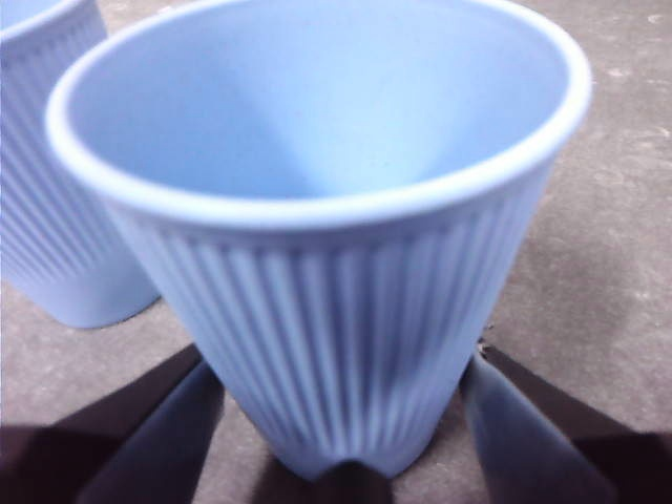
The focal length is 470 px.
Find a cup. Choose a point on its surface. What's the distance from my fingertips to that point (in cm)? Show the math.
Where the fingertips would meet: at (343, 341), depth ≈ 13.4 cm
Cup: at (320, 170), depth ≈ 11.6 cm
Forward = object depth - fingertip depth = 11.6 - 13.4 = -1.8 cm
Right of the fingertips ≈ -0.6 cm
Down from the fingertips ≈ -4.6 cm
Total distance = √(forward² + right² + down²) = √((-1.8)² + (-0.6)² + (-4.6)²) = 5.0 cm
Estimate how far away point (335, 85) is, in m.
0.105
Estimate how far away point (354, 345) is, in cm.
6.6
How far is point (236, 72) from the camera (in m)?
0.099
